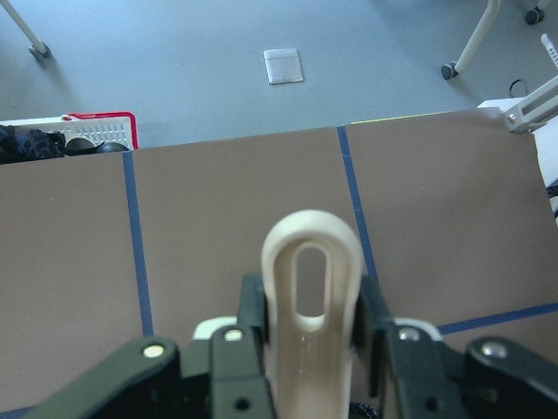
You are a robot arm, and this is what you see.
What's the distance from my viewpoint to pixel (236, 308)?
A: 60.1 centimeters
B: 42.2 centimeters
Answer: B
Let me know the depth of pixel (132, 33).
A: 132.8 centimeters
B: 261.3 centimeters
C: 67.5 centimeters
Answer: A
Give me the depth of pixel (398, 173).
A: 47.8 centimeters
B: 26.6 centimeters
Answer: A
